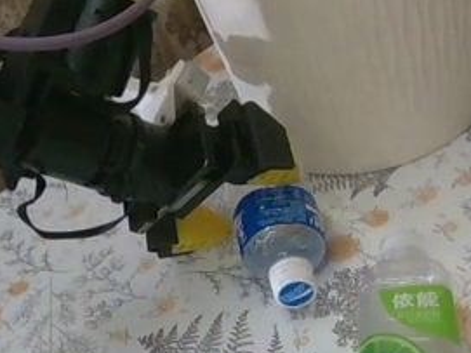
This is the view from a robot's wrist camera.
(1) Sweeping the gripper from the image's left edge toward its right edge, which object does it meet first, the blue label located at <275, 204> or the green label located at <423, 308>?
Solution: The blue label.
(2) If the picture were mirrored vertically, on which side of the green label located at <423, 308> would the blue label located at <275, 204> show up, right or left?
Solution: Left.
